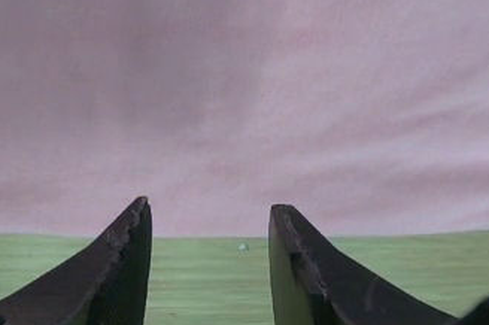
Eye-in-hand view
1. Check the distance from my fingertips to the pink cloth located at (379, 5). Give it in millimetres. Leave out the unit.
79
